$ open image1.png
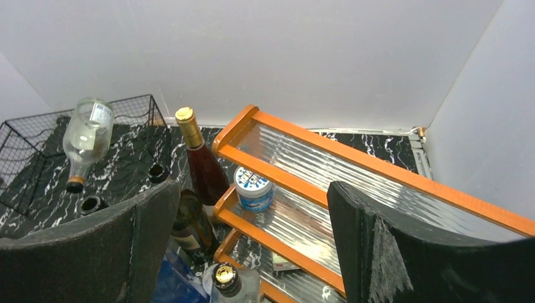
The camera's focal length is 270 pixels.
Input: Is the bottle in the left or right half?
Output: Left
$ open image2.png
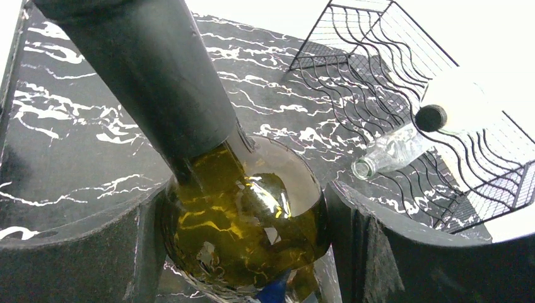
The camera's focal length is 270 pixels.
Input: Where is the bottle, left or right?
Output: Right
